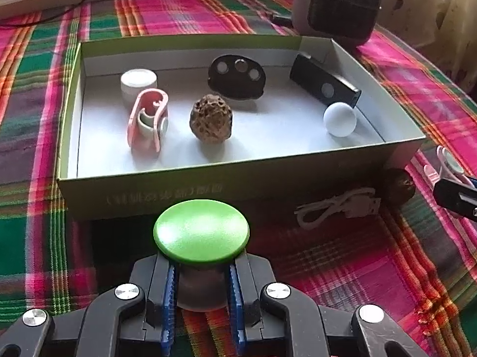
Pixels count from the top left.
At a 5 cm opening, is the walnut at (212,116) narrow enough for the gripper fingers? (yes/no)
Answer:
Yes
Using the white ball at (338,116) as the anchor, which vertical direction in the image is the green-rimmed box at (97,185)? Answer up or down.
Answer:
Down
Toward the walnut at (212,116) in the image: is the green-rimmed box at (97,185) moved up or down?
Answer:
Up
In comparison to the green-rimmed box at (97,185), how is the pink clip at (149,112) placed relative to the camera: closer or farther?
Answer:
Farther
Which way must the white ball at (338,116) move to reach the pink clip at (149,112), left or right?
Answer:
Left
